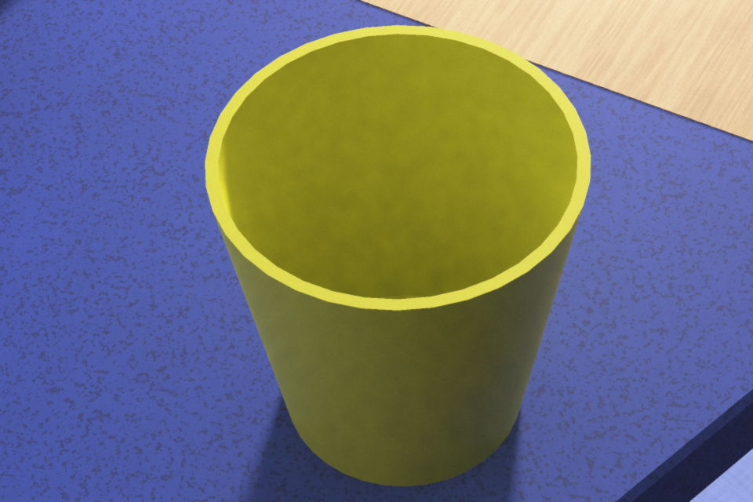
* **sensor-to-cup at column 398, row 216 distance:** 52 centimetres
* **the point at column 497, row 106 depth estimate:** 49 centimetres
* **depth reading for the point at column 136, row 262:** 56 centimetres
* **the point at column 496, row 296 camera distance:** 44 centimetres
